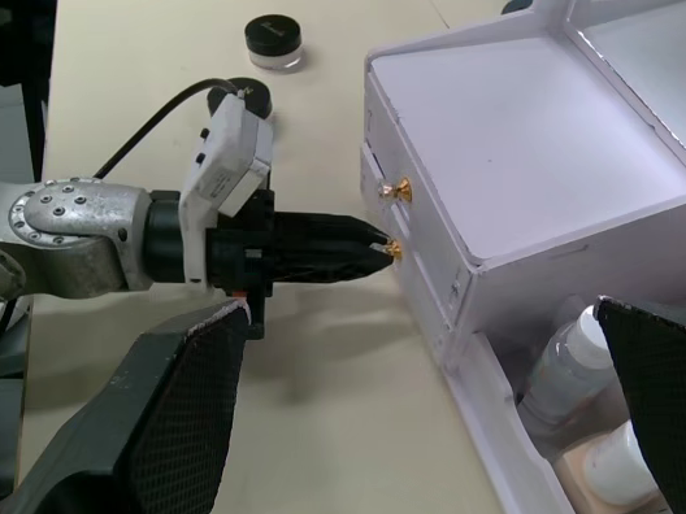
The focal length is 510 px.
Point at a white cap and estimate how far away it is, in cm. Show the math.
Pixel: (587, 344)
Endpoints: (577, 320), (597, 369)
Span in the image = sqrt((597 - 577)^2 + (369 - 320)^2) = 53 px
Actual span: about 2.2 cm
Distance from the camera = focal length * actual span / span in the image = 510 * 2.2 / 53 = 21.2 cm
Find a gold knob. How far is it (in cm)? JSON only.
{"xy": [402, 191], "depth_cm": 27.6}
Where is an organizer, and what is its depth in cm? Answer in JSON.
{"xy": [569, 149], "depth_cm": 25.7}
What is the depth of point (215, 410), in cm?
8.1
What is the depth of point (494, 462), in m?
0.270
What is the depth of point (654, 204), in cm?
22.7
